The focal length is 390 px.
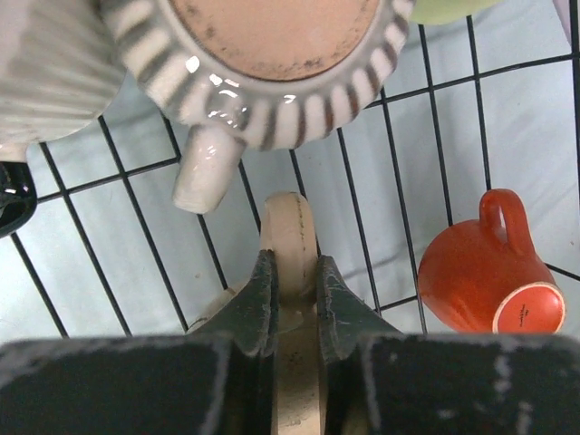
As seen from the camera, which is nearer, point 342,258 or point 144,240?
point 144,240

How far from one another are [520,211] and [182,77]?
0.171 m

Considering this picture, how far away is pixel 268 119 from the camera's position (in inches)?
4.58

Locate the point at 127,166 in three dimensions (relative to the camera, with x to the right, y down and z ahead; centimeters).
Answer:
(-8.3, -2.6, 20.4)

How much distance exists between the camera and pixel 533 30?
0.227 m

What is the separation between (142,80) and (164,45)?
0.017 metres

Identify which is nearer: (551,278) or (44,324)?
(551,278)

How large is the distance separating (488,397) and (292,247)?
3.96 inches

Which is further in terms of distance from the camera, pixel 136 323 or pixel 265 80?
pixel 136 323

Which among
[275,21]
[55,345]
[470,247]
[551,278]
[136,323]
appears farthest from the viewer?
[136,323]

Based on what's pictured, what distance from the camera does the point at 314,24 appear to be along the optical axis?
0.107 m

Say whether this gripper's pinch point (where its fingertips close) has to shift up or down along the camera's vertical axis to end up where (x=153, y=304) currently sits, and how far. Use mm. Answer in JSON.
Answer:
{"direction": "down", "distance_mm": 31}

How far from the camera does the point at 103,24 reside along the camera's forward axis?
0.125 m

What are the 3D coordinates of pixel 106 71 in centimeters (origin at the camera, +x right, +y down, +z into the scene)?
(-6.6, -5.3, 14.4)

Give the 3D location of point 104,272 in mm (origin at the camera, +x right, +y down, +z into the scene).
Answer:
(-100, 30, 215)

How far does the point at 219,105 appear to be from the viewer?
114 millimetres

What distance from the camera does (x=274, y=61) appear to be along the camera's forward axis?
0.354 feet

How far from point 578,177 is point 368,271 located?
0.515 feet

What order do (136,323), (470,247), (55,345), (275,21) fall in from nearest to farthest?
(55,345) < (275,21) < (470,247) < (136,323)

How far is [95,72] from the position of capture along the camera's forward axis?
134 millimetres

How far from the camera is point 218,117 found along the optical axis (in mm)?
117

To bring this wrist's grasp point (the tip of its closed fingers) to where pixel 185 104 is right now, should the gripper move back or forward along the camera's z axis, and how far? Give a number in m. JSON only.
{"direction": "back", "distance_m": 0.031}

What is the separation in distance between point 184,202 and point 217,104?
0.043 m

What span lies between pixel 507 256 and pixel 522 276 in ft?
0.047

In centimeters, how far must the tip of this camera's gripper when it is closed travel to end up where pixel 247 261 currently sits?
8.5

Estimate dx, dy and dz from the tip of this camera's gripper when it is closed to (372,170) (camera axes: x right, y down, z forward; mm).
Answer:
(42, -46, 79)

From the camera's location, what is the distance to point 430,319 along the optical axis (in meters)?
0.259
